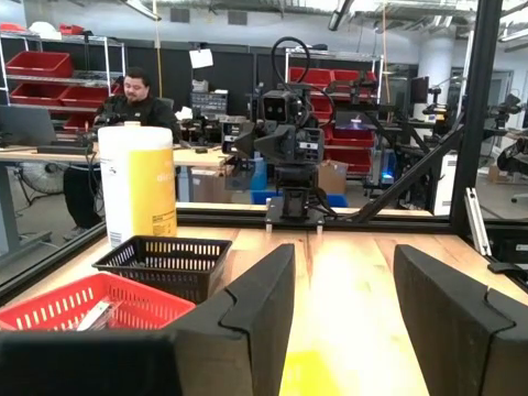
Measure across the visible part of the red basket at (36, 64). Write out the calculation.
Real span ≈ 64.6 cm
Edges: (8, 62), (72, 66)
Span in pixels = √((72 − 8)² + (66 − 62)²) = 64 px
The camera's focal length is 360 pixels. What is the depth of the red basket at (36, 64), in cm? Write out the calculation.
Distance from the camera = focal length × real span ÷ span in pixels = 360 × 64.6 ÷ 64 = 363.4 cm
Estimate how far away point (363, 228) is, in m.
0.771
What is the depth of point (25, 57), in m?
3.797
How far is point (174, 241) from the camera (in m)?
0.546
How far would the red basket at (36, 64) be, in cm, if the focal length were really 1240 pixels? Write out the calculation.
Distance from the camera = focal length × real span ÷ span in pixels = 1240 × 64.6 ÷ 64 = 1251.6 cm
